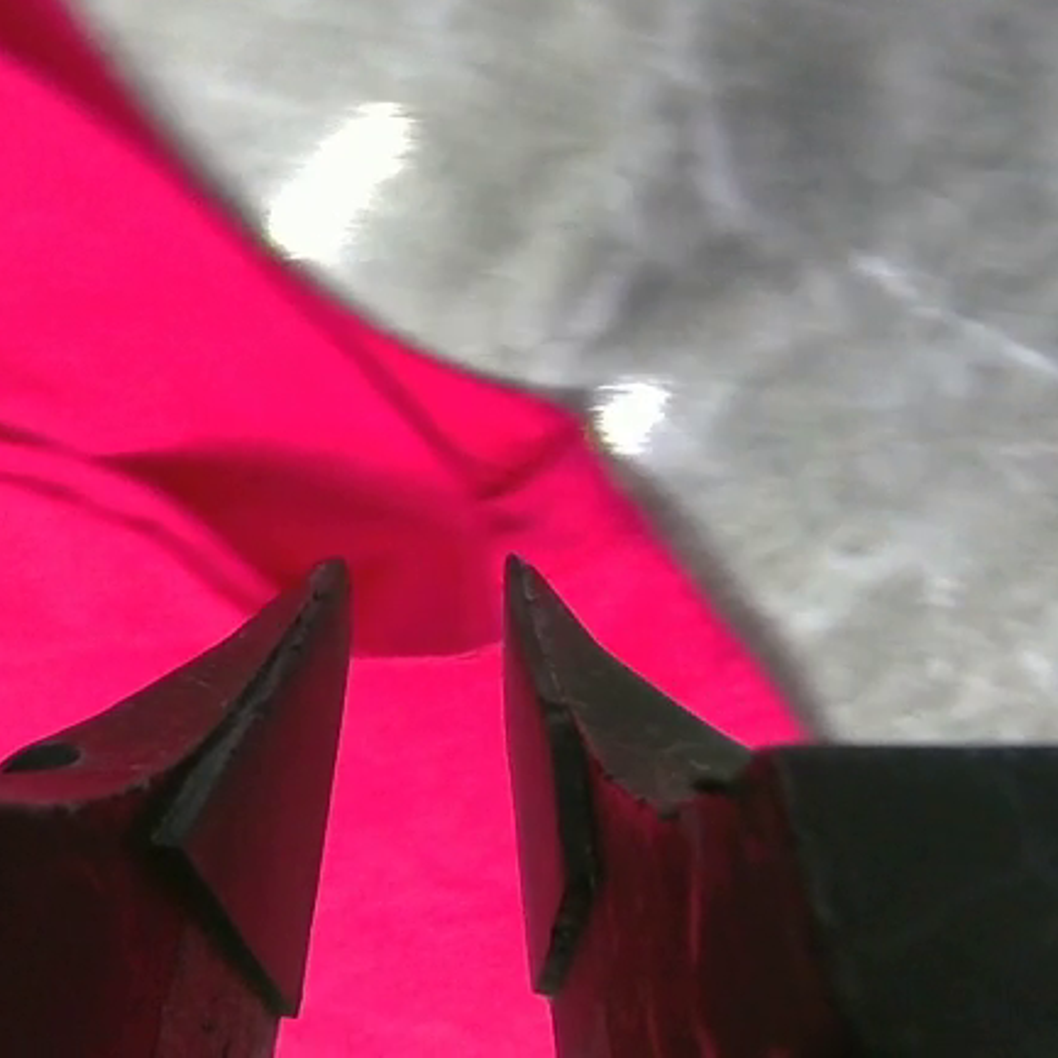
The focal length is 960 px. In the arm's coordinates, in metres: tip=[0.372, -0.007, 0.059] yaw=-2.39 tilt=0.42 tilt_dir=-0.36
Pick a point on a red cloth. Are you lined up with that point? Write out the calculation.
Red cloth: pixel (6, 423)
Going straight down, the gripper lands at: (480, 447)
Offset right in the picture: about -0.100 m
Offset up in the picture: about -0.001 m
Picture right, in the arm's axes = (cos(yaw), sin(yaw)) = (cos(-2.39), sin(-2.39)) = (-0.731, -0.683)
Picture up, in the arm's axes = (-sin(yaw), cos(yaw)) = (0.683, -0.731)
Move = offset right * picture right + offset up * picture up = -0.100 * (-0.731, -0.683) + (-0.001) * (0.683, -0.731) = (0.072, 0.069) m
Target = tip + move = (0.372, -0.007) + (0.072, 0.069) = (0.444, 0.062) m
Distance to move = sqrt(0.072^2 + 0.069^2) = 0.100 m
Lined up (within 0.02 m)? 0.100 >= 0.02, so no
